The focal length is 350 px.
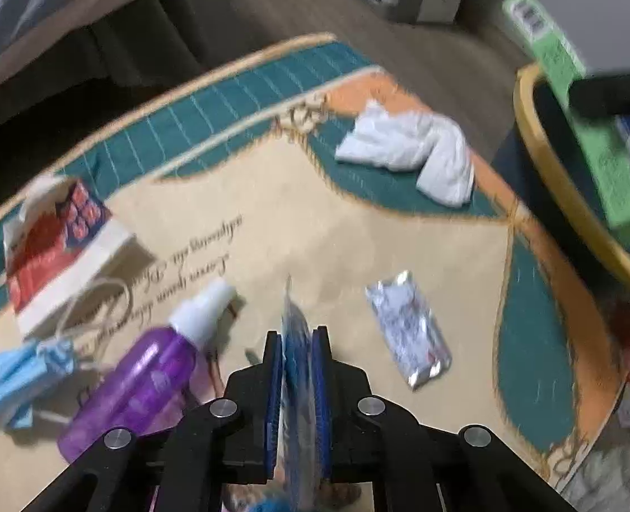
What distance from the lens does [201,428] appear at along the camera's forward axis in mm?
67

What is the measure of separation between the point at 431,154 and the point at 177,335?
0.184 metres

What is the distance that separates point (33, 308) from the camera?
0.488ft

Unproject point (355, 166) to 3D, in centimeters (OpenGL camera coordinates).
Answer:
(2.6, 5.7, -21.6)

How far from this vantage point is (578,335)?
18.0 cm

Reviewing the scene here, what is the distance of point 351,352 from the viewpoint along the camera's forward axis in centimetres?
17.3

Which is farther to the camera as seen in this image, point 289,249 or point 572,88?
point 289,249

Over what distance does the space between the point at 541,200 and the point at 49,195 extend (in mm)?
336

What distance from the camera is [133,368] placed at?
0.137 metres

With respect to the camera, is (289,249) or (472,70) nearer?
(289,249)

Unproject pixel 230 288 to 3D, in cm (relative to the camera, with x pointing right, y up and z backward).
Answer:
(-4.3, -1.7, -17.3)

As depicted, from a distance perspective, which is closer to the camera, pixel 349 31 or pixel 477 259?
pixel 477 259

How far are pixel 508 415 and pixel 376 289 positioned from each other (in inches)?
4.36

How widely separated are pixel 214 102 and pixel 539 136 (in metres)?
0.245

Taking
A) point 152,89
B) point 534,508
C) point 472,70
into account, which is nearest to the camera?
point 534,508

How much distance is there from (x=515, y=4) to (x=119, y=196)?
259 mm

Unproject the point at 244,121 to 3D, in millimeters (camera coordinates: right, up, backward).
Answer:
(-49, 94, -225)

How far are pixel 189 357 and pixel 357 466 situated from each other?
0.363 ft

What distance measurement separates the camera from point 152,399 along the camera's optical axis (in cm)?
13.5

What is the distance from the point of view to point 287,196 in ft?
0.674

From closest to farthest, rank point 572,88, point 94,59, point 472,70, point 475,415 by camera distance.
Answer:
point 572,88 < point 475,415 < point 94,59 < point 472,70

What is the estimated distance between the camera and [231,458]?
6.3 centimetres

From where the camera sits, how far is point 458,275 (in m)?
0.193
